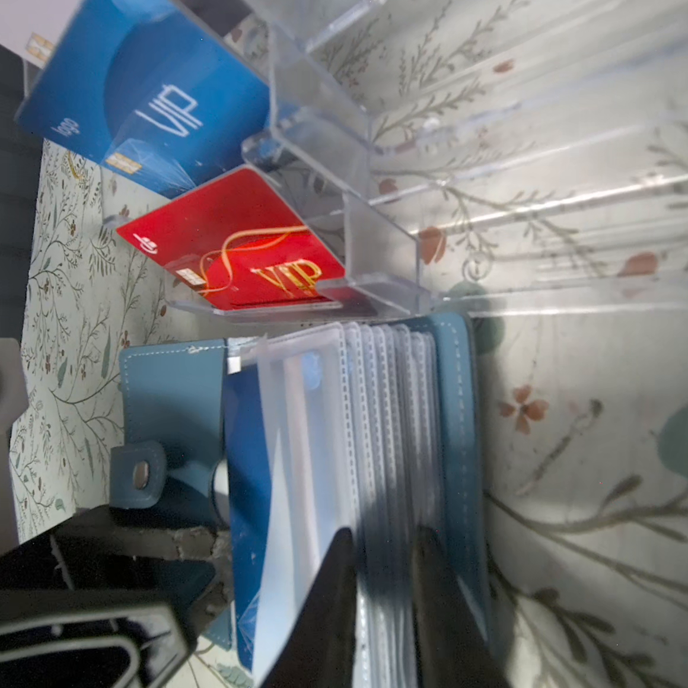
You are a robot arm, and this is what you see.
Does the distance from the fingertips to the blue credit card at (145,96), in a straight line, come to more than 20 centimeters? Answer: No
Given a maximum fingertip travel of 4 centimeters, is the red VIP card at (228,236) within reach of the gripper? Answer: No
